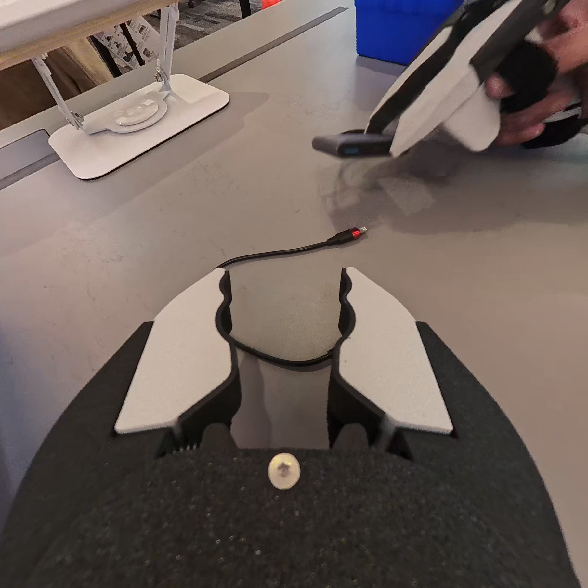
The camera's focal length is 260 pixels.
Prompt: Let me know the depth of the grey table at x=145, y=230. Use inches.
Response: About 9.7 in from the camera.

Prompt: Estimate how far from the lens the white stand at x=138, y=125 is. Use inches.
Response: I'd say 13.1 in.

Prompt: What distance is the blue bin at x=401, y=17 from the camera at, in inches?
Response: Its depth is about 12.2 in.

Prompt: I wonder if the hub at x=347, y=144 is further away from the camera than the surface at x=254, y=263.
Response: no

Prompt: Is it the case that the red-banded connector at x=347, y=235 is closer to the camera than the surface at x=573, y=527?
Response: no

